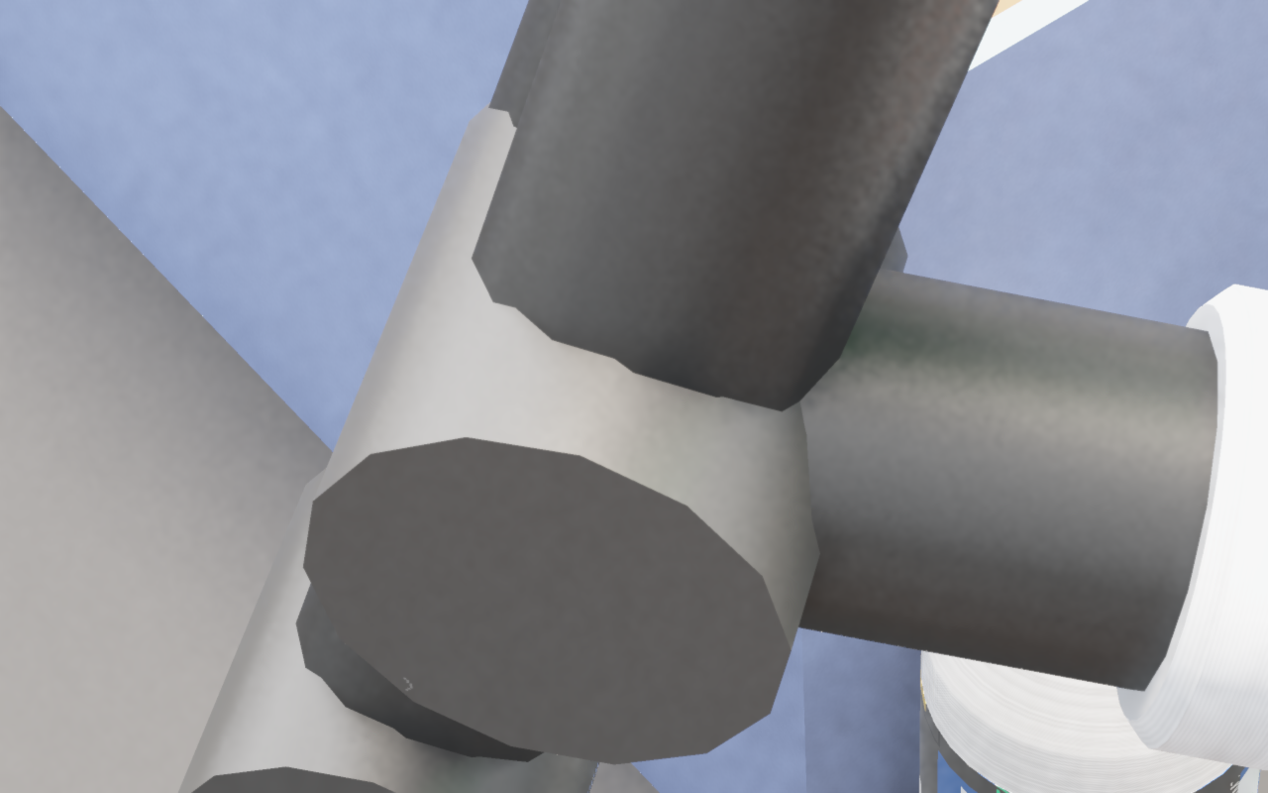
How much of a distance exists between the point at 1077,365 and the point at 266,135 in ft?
1.18

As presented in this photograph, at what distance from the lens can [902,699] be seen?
0.72 metres

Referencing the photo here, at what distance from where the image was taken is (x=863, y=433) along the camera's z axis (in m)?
0.45

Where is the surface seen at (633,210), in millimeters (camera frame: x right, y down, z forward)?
(0, -21, 419)

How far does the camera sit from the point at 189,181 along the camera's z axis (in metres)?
0.84

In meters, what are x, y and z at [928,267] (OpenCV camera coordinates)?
(0.049, -0.022, 0.635)

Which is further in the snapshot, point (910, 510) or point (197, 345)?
point (197, 345)

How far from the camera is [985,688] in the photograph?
0.65m

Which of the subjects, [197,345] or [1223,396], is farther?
[197,345]

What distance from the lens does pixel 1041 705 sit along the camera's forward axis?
25.34 inches

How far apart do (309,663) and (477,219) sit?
128mm

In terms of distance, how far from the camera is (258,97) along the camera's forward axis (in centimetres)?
77.7

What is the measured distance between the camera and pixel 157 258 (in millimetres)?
890

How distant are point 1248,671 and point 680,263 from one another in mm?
86

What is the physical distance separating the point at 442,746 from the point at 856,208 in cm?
16.2

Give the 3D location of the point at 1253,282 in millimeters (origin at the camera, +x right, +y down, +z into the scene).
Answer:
(116, -21, 708)

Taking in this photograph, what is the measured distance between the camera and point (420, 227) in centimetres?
73.8

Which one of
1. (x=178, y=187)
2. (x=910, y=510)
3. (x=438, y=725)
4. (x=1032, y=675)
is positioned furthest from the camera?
(x=178, y=187)

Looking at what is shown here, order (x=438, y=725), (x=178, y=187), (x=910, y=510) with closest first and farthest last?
1. (x=910, y=510)
2. (x=438, y=725)
3. (x=178, y=187)

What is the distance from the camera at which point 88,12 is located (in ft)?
2.76

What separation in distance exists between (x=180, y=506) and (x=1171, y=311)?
0.829 feet

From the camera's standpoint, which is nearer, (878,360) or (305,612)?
(878,360)

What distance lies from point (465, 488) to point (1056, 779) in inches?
9.61
